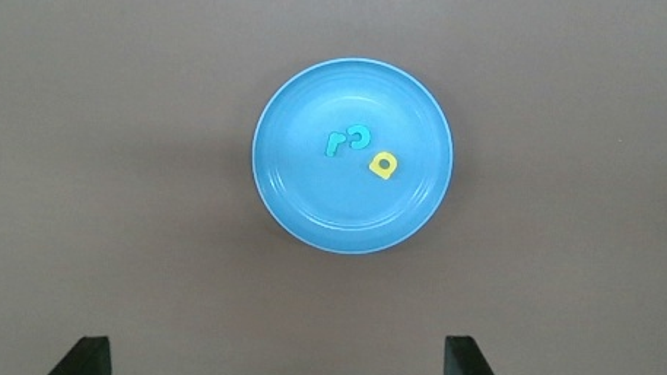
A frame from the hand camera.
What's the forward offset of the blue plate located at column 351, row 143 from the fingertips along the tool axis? 41.2cm
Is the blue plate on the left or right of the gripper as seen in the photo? right
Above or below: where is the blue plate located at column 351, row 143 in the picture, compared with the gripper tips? above
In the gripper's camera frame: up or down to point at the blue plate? up
